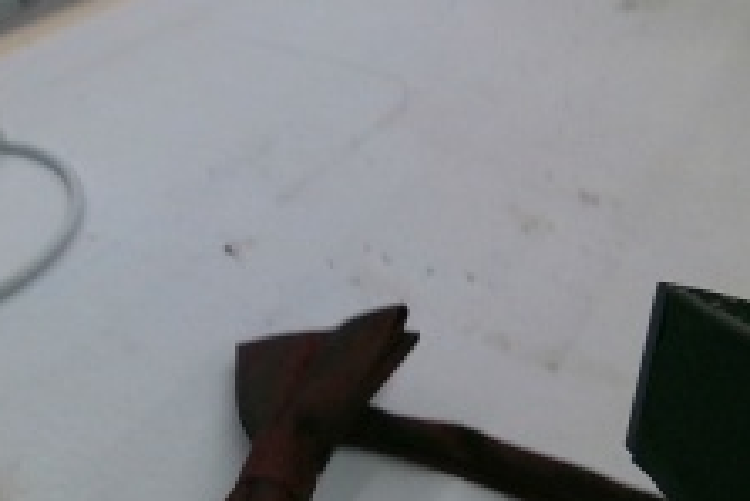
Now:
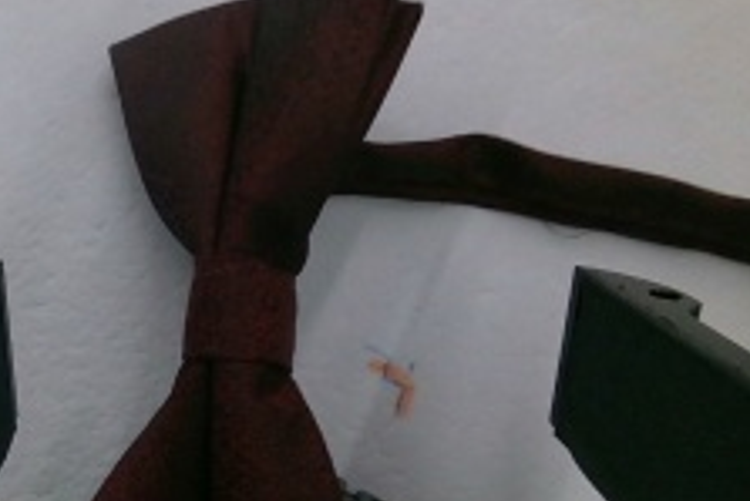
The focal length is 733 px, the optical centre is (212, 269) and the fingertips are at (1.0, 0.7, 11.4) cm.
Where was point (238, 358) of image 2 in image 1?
[270, 481]
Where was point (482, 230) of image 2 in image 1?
[460, 492]
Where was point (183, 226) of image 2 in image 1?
[254, 422]
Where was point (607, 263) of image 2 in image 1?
out of view
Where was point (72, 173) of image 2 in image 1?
[195, 408]
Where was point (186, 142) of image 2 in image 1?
[268, 383]
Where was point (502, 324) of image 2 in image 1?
out of view
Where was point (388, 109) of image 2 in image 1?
[404, 410]
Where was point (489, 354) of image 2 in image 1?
out of view
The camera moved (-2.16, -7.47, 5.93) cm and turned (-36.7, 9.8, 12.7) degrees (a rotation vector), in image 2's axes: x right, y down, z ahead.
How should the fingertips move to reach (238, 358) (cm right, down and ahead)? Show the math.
Match in image 1: (270, 481)
Lens distortion: small
Corrected for the turn = (270, 481) rotated by (36.7, -9.8, -12.7) degrees = (132, -7)
Parallax in y = -7 − 358 = -365 px
Pixels from centre = -7 − 269 = -276 px
Depth = (focal length × move down − pixels from centre × move ahead) ÷ parallax = (733 × (-7.47) − (-276) × 5.93) ÷ (-365) = (-5475.51 − (-1636.68)) ÷ (-365) = -3838.83 ÷ (-365) = 10.5 cm
Right of the camera = (x − centre x) × depth ÷ focal length = (238 − 212) × 10.5 ÷ 733 = 0.4 cm
Down from the camera = (y − centre y) × depth ÷ focal length = (358 − 269) × 10.5 ÷ 733 = 1.3 cm
Offset = (right, down, depth) − fingertips = (0.4, 1.3, 10.5) − (1.0, 0.7, 11.4) = (-0.6, 0.6, -0.9) cm
Would closing now pinch that exact spot? yes
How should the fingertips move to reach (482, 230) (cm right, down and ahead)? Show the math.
Match in image 1: (460, 492)
Lens distortion: small
Corrected for the turn = (460, 492) rotated by (36.7, -9.8, -12.7) degrees = (319, -38)
Parallax in y = -38 − 230 = -268 px
Pixels from centre = -38 − 269 = -307 px
Depth = (focal length × move down − pixels from centre × move ahead) ÷ parallax = (733 × (-7.47) − (-307) × 5.93) ÷ (-268) = (-5475.51 − (-1820.51)) ÷ (-268) = -3655 ÷ (-268) = 13.6 cm
Right of the camera = (x − centre x) × depth ÷ focal length = (482 − 212) × 13.6 ÷ 733 = 5.0 cm
Down from the camera = (y − centre y) × depth ÷ focal length = (230 − 269) × 13.6 ÷ 733 = -0.7 cm
Offset = (right, down, depth) − fingertips = (5.0, -0.7, 13.6) − (1.0, 0.7, 11.4) = (4.0, -1.4, 2.2) cm
Would closing now pinch that exact spot? no
